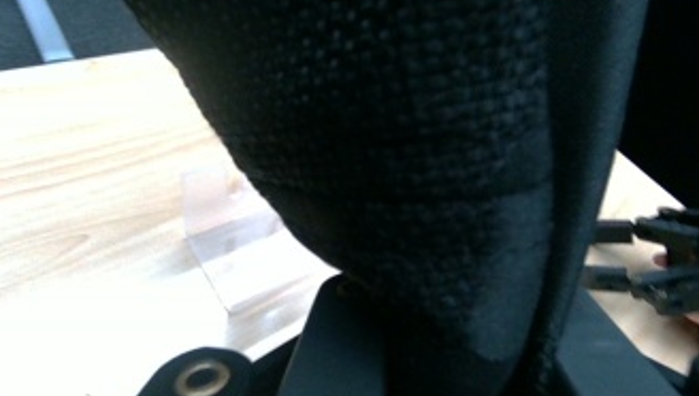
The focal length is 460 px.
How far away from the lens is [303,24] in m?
0.047

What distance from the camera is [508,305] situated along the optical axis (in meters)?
0.060

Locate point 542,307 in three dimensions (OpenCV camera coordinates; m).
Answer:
(0.027, 0.015, 0.063)

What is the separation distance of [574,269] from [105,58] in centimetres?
45.0

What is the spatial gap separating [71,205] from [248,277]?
0.128 metres

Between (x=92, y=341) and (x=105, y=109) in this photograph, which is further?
(x=105, y=109)

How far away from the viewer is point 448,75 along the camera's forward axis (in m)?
0.045

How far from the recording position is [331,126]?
52mm

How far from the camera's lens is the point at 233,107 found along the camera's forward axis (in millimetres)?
58

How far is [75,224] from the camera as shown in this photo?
0.312m

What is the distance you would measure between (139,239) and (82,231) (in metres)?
0.035

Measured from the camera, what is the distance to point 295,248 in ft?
1.112

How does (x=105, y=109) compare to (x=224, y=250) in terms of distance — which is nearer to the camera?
(x=224, y=250)

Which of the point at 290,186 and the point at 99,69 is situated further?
the point at 99,69

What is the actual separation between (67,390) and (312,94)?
0.273 meters

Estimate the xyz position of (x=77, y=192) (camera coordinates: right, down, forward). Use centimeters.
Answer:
(-18.6, -0.4, 32.7)

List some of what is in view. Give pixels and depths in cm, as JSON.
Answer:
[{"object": "cap", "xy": [397, 126], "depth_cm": 4.9}]

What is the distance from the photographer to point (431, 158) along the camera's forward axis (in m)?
0.050
